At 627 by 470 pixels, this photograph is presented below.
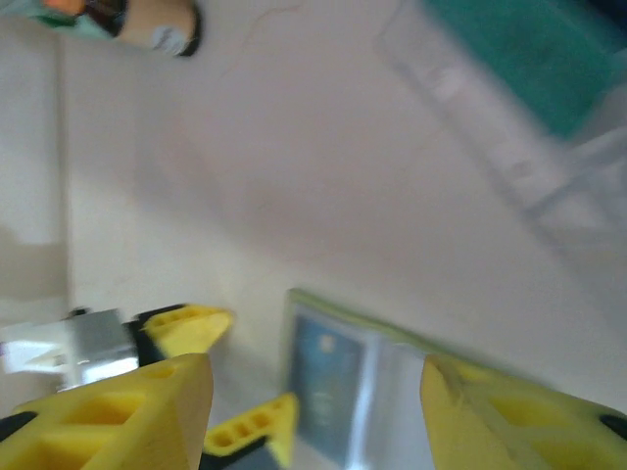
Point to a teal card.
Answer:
(518, 49)

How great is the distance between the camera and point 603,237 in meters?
0.15

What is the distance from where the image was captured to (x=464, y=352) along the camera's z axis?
18.9cm

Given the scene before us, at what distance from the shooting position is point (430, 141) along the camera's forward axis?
0.625 feet

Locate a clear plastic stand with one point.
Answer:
(548, 167)

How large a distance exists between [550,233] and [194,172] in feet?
0.88

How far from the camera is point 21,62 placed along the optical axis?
0.52 m

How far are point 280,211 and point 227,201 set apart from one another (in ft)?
0.20

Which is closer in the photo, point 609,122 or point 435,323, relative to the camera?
point 609,122

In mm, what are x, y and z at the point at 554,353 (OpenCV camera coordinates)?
(104, 51, 163)

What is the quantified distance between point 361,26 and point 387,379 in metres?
0.20

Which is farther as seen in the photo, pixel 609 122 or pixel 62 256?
pixel 62 256

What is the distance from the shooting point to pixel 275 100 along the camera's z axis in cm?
25.8

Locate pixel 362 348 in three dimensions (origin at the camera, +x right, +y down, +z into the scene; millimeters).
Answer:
(29, 64, 218)

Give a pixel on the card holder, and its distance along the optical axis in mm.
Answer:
(393, 387), 214 mm

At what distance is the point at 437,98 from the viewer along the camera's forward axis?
0.19 m

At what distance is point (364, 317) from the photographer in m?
0.23

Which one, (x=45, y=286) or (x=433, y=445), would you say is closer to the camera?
(x=433, y=445)

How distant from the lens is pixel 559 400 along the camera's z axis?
0.07 m

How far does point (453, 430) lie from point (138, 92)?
1.344 feet
